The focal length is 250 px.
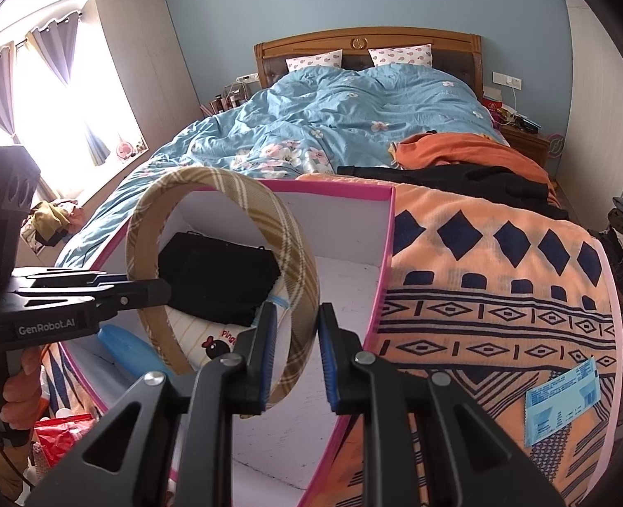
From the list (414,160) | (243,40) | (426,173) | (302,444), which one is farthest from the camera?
(243,40)

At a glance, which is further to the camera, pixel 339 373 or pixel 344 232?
pixel 344 232

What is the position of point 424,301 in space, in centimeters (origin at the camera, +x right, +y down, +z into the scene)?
(11.3, 4.8, 23.2)

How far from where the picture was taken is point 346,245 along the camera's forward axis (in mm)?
258

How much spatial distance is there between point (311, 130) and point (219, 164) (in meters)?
0.378

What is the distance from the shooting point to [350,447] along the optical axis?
0.520 feet

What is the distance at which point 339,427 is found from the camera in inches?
3.83

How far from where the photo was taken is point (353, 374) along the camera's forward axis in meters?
0.074

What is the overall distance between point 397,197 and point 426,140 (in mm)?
388

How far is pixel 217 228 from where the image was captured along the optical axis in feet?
1.030

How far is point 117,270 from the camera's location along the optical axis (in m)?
0.241

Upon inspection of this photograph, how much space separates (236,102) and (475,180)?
2.208m

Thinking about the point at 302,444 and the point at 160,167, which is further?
the point at 160,167

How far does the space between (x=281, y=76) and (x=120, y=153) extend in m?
1.675

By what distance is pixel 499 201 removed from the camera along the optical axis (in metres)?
0.363

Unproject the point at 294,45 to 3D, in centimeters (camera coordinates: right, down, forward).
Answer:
(-10.0, -160.6, 147.5)

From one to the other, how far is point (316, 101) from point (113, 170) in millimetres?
1956

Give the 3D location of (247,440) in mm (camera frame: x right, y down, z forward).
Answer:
(-52, 162, 170)

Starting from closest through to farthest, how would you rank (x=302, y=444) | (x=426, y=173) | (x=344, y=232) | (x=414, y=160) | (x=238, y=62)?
(x=302, y=444) < (x=344, y=232) < (x=426, y=173) < (x=414, y=160) < (x=238, y=62)

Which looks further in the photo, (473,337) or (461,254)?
(461,254)

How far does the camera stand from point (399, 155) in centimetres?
63.7

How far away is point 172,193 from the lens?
130mm

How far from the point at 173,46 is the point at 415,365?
3.031 m
